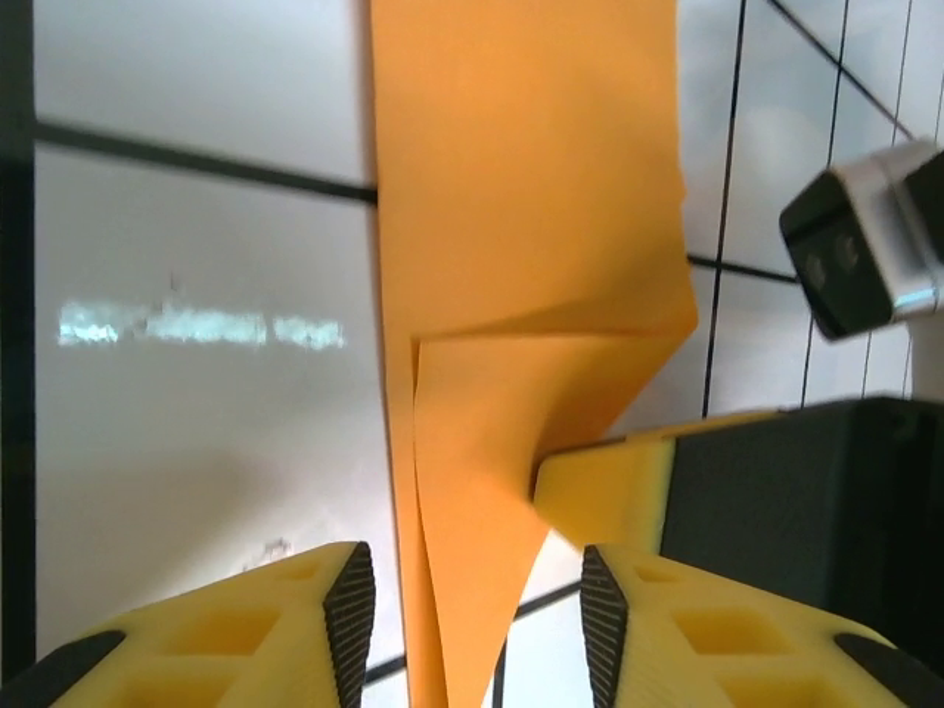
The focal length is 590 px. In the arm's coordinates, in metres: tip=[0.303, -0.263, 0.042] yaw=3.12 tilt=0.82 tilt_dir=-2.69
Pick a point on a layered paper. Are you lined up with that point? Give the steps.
Layered paper: at (516, 221)
Going straight down, the gripper lands at: (361, 511)
Offset right in the picture ≈ 0.044 m
Offset up in the picture ≈ 0.060 m
Picture right, in the arm's axes = (cos(yaw), sin(yaw)) = (cos(3.12), sin(3.12)) = (-1.000, 0.022)
Picture up, in the arm's axes = (-sin(yaw), cos(yaw)) = (-0.022, -1.000)
Move = offset right · picture right + offset up · picture up = 0.044 · (-1.000, 0.022) + 0.060 · (-0.022, -1.000) = (-0.045, -0.059) m
New position = tip + move = (0.303, -0.263) + (-0.045, -0.059) = (0.258, -0.322) m
Length of the move = √((-0.045)² + (-0.059)²) = 0.074 m
Lined up (within 0.02 m)? 0.074 ≥ 0.02, so no
